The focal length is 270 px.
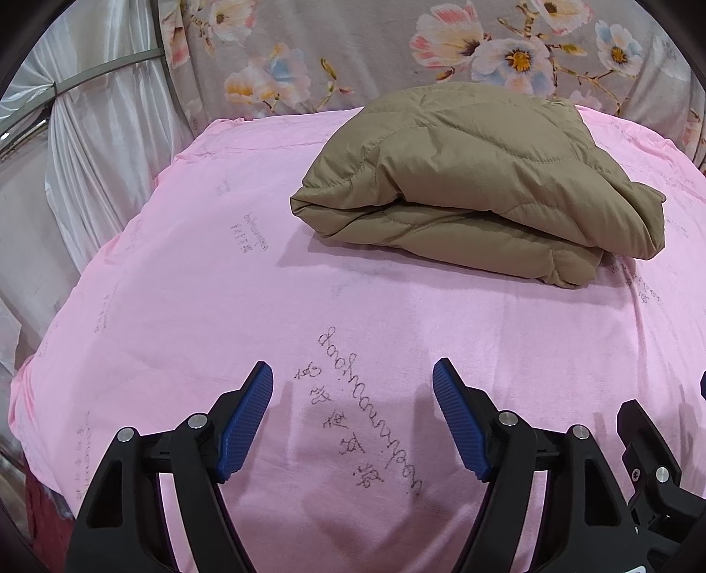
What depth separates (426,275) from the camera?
0.180 meters

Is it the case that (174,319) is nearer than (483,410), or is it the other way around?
(483,410)

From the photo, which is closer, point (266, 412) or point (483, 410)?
point (483, 410)

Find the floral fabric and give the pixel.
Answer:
[335,49]

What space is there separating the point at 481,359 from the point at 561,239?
9.2cm

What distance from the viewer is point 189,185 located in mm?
449

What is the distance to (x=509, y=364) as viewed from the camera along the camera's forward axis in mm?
125

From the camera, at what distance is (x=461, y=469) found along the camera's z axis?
0.311 ft

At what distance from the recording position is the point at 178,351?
172 mm

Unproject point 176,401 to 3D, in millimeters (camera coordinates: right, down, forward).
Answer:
(-117, 69, 142)

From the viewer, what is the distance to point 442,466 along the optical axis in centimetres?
9.8

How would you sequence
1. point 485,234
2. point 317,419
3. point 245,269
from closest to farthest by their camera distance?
point 317,419 < point 485,234 < point 245,269

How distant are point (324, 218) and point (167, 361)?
0.159 meters

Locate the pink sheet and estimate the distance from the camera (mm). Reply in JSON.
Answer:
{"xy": [185, 282], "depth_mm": 234}

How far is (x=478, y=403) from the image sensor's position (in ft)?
0.271

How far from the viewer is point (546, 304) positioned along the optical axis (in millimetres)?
143

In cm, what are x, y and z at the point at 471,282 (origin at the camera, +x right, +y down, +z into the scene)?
(7.7, -0.9, 16.8)

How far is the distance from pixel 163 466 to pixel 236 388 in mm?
91

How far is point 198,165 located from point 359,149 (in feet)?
1.748
